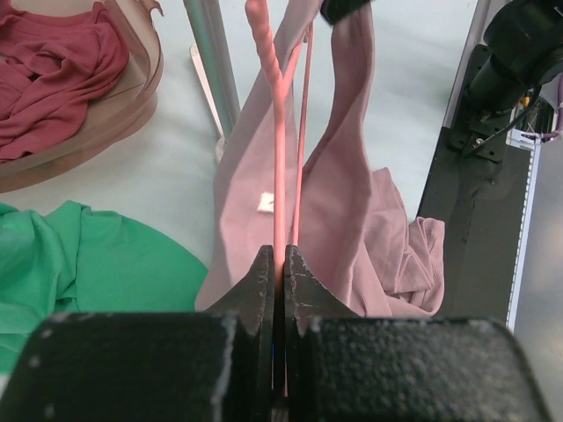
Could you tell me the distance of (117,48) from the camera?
1.473 feet

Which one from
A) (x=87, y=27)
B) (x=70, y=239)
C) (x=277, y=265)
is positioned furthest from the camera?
(x=87, y=27)

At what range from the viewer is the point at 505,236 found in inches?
15.76

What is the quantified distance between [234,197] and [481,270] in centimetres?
31.3

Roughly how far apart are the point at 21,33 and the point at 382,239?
55.8 cm

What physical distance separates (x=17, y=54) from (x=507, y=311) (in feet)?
2.218

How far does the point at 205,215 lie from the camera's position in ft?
1.319

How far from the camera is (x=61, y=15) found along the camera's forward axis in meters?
0.504

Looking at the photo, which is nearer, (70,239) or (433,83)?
(70,239)

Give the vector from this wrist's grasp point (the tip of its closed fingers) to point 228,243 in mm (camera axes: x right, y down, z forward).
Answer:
(-32, 0, 56)

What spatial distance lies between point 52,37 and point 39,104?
0.118 m

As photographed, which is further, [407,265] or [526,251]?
[526,251]

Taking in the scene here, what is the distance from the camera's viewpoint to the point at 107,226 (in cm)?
35.9

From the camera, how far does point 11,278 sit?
0.938ft

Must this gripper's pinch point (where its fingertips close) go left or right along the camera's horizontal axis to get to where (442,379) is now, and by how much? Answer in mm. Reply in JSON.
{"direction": "right", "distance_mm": 16}

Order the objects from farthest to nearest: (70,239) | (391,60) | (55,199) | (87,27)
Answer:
(391,60) > (87,27) > (55,199) > (70,239)

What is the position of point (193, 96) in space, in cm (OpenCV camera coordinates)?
(-12.5, -16.1, 46.9)

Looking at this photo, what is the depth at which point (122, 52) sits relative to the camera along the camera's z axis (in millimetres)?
454

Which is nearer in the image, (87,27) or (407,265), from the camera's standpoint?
(407,265)

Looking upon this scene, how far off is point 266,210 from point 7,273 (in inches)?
8.77

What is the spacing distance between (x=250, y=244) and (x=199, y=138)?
27.2 cm

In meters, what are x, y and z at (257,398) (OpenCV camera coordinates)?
(-0.005, 0.033, 0.060)

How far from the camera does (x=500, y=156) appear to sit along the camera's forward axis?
1.442ft

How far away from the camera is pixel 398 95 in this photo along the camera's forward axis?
482 mm

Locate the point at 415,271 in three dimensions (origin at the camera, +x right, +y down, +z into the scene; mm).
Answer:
(137, 60, 358)

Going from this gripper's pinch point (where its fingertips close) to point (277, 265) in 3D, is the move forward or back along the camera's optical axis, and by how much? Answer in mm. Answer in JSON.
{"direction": "back", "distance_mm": 31}

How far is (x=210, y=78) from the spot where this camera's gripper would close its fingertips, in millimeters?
203
